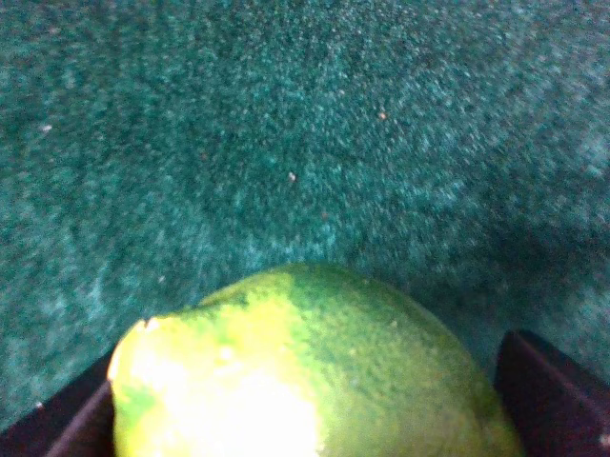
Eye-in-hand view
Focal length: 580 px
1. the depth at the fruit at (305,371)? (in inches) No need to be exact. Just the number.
3
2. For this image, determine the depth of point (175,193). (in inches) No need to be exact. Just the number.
6
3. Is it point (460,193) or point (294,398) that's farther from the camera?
point (460,193)
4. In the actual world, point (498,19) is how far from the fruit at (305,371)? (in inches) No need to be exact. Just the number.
5
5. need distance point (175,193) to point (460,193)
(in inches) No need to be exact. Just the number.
3
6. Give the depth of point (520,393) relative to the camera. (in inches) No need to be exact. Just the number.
4
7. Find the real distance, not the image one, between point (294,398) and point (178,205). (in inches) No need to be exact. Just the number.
4
